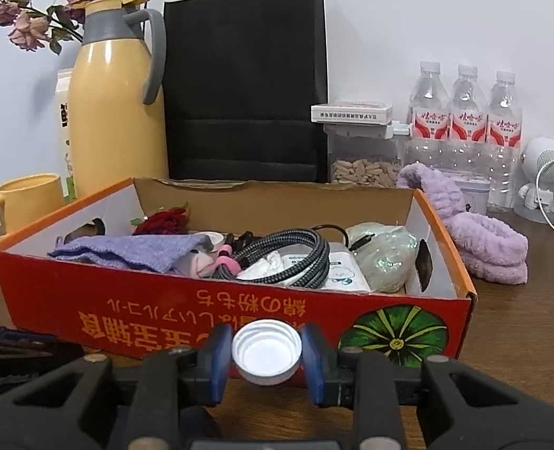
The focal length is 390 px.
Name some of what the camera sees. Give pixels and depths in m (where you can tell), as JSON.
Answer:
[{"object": "purple fluffy band", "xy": [483, 239]}, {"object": "white bottle cap", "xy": [266, 358]}, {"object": "black paper bag", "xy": [247, 85], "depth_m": 0.557}]

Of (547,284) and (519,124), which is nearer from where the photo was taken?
(547,284)

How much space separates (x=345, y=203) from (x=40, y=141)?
0.800 meters

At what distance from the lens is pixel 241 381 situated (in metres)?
0.228

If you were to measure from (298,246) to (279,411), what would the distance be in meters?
0.130

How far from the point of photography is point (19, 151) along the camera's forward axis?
863mm

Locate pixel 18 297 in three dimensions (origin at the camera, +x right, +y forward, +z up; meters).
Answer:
(-0.198, 0.251, -0.054)

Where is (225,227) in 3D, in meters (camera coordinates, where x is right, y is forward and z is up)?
(-0.059, 0.448, -0.003)

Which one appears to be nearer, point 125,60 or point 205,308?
point 205,308

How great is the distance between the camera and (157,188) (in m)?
0.449

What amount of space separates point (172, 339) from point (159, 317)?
0.056 feet

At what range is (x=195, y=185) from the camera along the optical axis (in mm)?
437

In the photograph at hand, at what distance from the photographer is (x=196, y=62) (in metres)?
0.573

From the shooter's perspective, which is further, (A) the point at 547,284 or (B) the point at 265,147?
(B) the point at 265,147

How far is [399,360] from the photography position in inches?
7.85

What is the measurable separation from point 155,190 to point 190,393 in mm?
389

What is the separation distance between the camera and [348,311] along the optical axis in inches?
7.67

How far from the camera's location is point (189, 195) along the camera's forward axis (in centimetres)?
44.4
